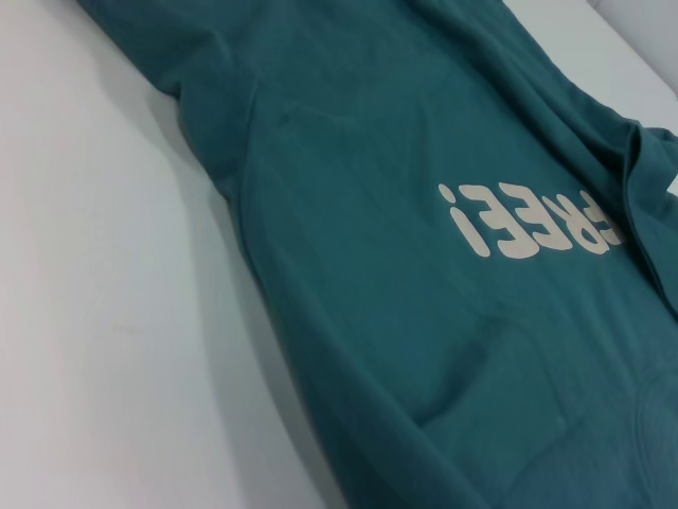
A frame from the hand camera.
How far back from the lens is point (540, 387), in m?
0.276 metres

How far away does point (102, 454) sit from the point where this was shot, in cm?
17.5 centimetres

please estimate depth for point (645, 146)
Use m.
0.433 metres

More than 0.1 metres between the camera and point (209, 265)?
yep

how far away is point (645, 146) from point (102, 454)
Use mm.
394 millimetres

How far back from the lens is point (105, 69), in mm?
281 millimetres

